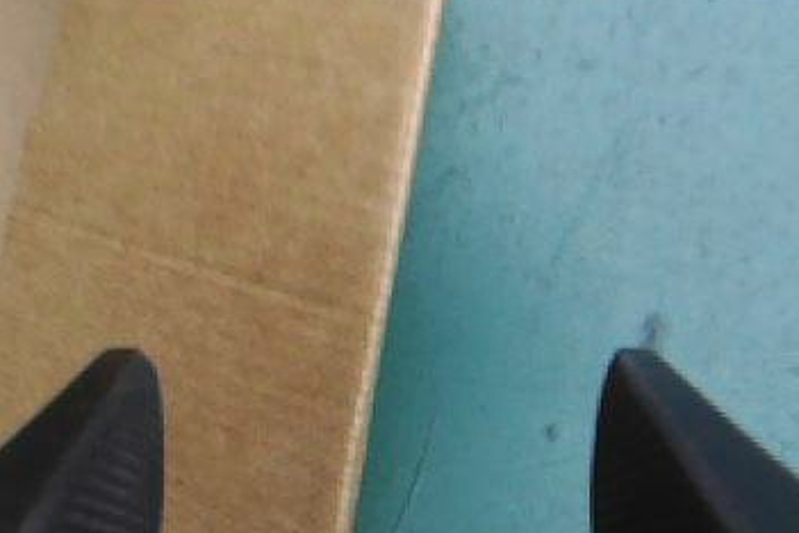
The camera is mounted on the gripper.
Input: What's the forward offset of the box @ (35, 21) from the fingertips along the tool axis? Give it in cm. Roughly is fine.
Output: The box @ (35, 21) is 21 cm ahead.
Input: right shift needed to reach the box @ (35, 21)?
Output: No
